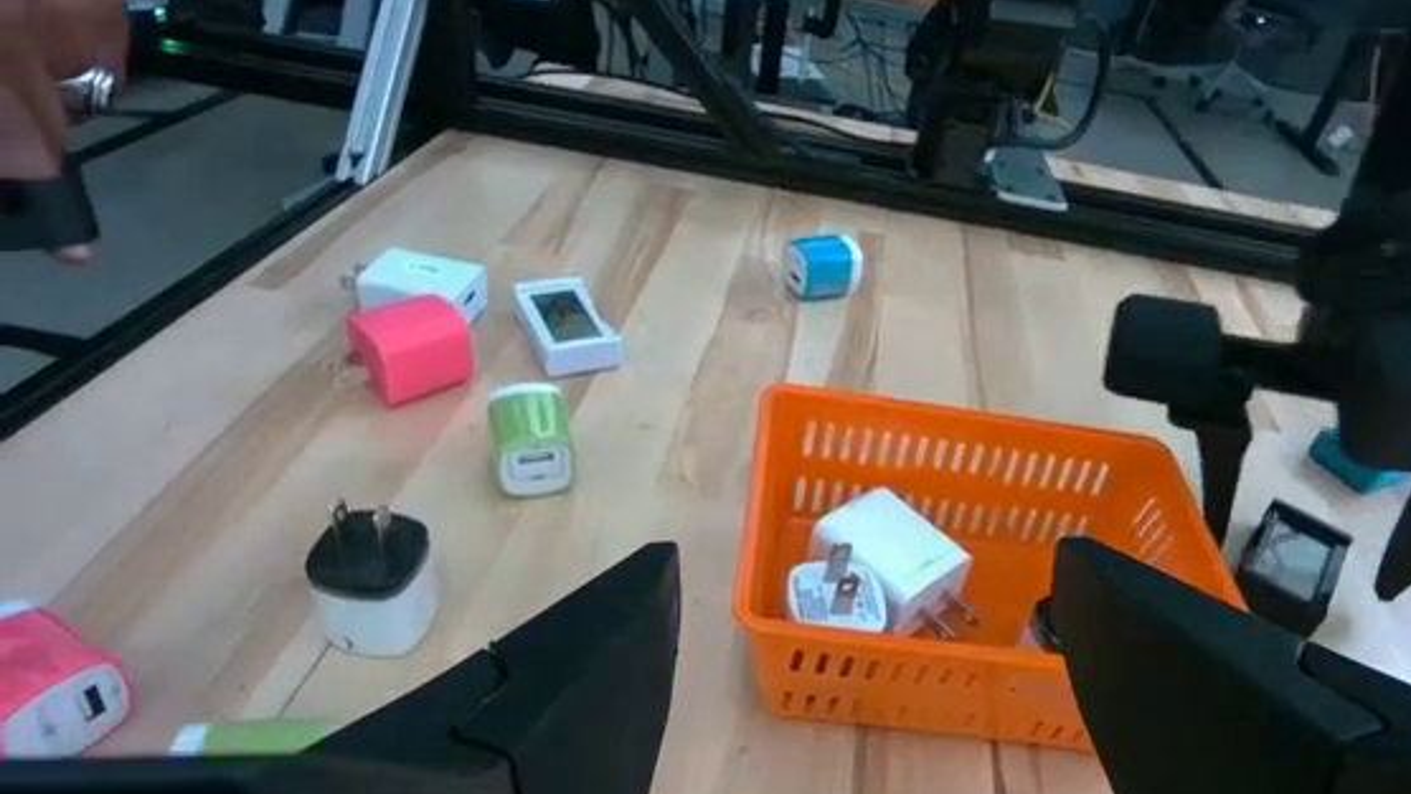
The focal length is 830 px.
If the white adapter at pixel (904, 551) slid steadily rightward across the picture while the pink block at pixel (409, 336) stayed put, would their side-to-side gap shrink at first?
no
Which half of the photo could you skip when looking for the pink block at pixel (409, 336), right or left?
right
